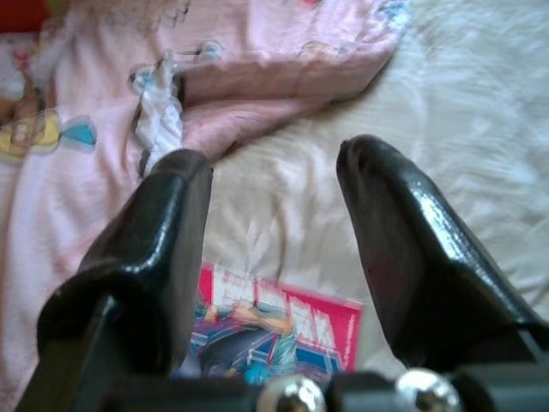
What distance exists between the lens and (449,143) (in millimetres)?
491

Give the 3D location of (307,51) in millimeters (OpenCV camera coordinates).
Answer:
(63, -266, 591)

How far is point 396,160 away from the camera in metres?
0.073

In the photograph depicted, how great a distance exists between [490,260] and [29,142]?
1.513ft

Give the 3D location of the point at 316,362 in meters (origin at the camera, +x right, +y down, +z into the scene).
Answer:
(0.041, 0.147, 0.313)

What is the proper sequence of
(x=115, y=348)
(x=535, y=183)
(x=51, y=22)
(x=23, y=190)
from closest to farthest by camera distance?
(x=115, y=348)
(x=23, y=190)
(x=535, y=183)
(x=51, y=22)

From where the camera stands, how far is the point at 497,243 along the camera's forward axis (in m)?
0.395

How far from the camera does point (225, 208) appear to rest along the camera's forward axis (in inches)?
16.71

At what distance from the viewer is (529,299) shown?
354 mm

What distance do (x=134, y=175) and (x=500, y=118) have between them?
53.9 centimetres

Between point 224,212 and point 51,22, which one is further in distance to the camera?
point 51,22

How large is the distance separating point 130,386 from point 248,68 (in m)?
0.479

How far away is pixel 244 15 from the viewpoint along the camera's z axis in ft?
2.143

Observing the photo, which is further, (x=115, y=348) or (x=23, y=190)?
(x=23, y=190)

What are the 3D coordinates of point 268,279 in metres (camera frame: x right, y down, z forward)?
(-0.003, 0.082, 0.365)

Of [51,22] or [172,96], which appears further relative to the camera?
[51,22]

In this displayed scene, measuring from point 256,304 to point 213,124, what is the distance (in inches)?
9.97

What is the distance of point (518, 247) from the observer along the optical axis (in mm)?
391

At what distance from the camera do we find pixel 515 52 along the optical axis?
24.41 inches

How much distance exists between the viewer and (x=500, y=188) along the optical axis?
1.451 ft

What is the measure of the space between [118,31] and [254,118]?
1.180 ft

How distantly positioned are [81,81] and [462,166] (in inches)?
22.78

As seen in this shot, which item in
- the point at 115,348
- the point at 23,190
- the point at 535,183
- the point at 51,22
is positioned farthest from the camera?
the point at 51,22
